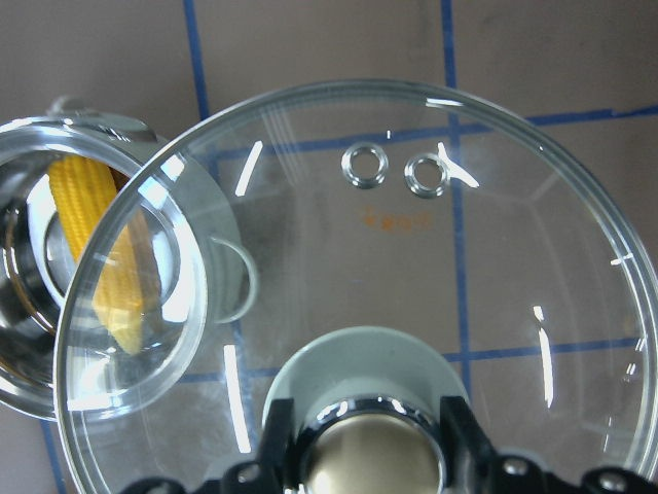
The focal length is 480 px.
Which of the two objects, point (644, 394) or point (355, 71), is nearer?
point (644, 394)

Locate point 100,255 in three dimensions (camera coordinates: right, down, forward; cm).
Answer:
(-9.4, 0.5, 19.0)

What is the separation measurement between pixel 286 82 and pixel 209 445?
340 mm

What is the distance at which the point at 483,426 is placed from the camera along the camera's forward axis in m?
0.449

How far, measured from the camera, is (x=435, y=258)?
47.7 centimetres

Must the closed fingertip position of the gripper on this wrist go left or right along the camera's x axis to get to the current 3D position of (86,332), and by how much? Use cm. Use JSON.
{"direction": "left", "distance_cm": 11.4}

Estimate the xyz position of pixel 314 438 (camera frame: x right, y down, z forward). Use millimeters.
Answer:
(-6, 55, 134)

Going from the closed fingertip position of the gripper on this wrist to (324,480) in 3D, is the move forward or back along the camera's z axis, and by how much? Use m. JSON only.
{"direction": "back", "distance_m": 0.031}

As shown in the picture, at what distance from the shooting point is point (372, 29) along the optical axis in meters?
0.452

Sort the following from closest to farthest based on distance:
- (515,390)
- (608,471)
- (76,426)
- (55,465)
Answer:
(608,471)
(76,426)
(515,390)
(55,465)

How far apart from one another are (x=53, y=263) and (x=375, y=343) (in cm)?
42.0

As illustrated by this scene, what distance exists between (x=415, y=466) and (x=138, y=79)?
0.459 meters

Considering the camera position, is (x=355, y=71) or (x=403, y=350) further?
(x=355, y=71)

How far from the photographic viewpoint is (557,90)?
1.503ft

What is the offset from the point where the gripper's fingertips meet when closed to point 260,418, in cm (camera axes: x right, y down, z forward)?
(-5.5, 4.4, 12.3)

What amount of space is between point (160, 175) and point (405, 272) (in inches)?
12.58

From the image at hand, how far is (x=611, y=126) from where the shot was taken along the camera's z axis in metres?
0.464

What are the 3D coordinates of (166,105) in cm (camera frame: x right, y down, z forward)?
(-16.8, -13.7, 47.2)

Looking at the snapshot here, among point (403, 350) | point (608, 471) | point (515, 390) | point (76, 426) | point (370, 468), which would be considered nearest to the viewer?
point (608, 471)

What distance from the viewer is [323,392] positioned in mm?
149

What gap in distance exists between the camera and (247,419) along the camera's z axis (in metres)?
0.278

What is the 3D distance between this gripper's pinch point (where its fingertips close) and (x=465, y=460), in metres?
0.041

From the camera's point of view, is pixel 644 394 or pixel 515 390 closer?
pixel 644 394

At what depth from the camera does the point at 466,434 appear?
129mm

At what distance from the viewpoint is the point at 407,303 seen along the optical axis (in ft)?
1.605

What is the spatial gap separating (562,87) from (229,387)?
40.8 cm
